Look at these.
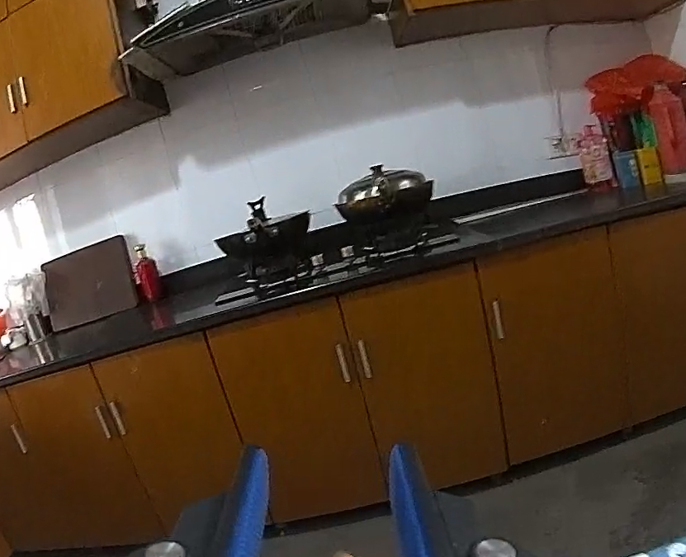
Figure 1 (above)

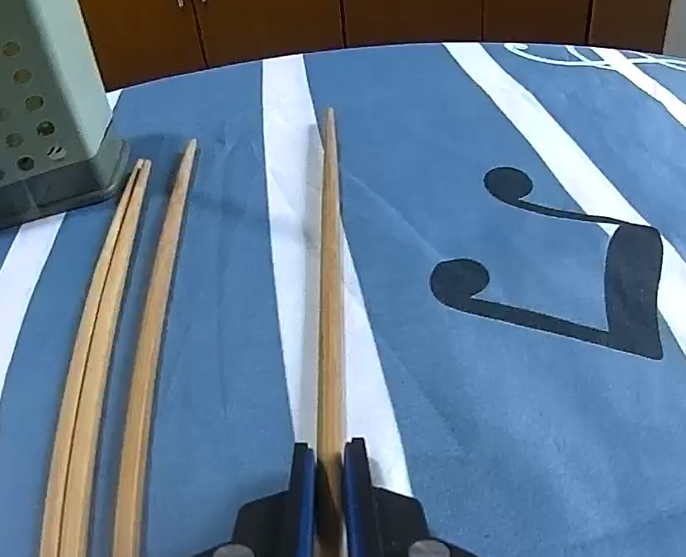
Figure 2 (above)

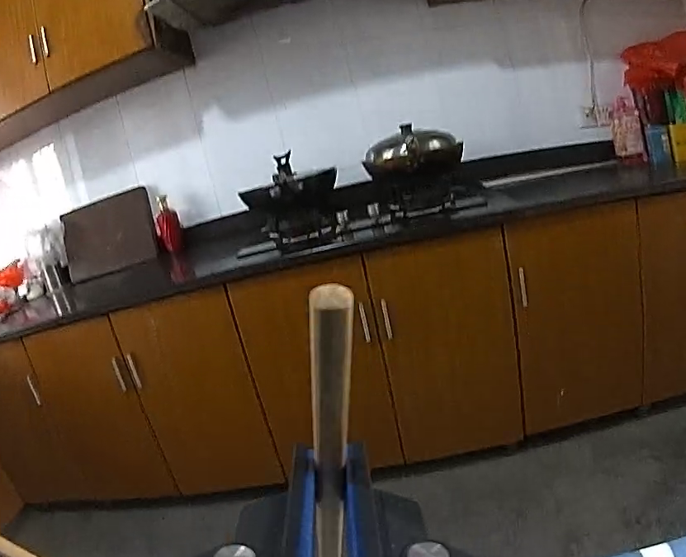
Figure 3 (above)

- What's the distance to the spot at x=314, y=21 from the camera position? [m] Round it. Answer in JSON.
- {"result_m": 1.7}
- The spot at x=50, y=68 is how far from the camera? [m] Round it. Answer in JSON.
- {"result_m": 1.4}
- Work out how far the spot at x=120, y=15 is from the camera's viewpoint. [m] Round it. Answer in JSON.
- {"result_m": 1.3}
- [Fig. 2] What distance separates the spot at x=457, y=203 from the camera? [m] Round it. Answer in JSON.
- {"result_m": 0.2}
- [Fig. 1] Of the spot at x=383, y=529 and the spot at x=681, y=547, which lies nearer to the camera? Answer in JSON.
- {"result": "spot at x=681, y=547"}
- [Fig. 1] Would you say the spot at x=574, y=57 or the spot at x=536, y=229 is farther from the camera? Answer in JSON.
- {"result": "spot at x=574, y=57"}
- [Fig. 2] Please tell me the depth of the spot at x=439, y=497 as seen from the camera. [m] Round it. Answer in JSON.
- {"result_m": 0.1}
